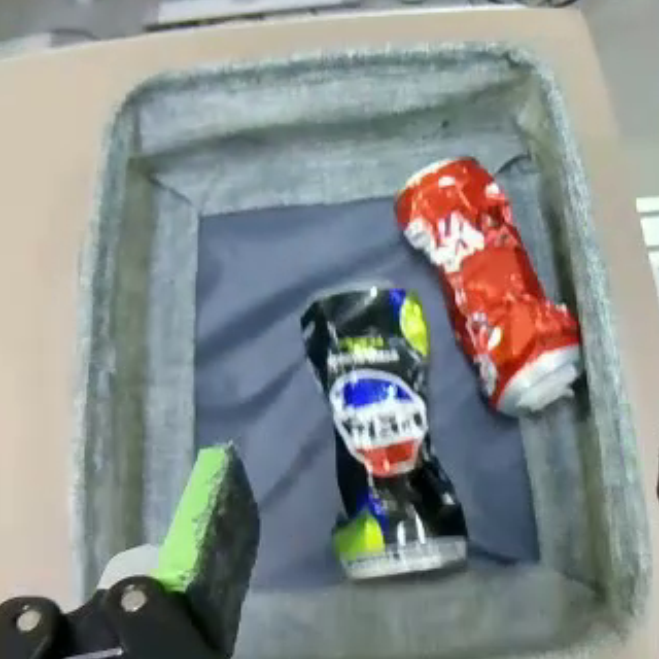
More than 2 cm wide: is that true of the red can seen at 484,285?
Yes.
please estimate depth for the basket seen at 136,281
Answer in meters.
Close to 0.362 m.
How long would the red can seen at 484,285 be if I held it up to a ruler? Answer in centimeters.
12.9 cm, roughly.
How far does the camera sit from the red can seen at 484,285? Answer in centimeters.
It's 34.5 cm away.
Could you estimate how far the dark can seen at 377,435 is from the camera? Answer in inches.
Close to 12.0 in.
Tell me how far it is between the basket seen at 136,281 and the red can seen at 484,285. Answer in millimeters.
Best guess: 175 mm.
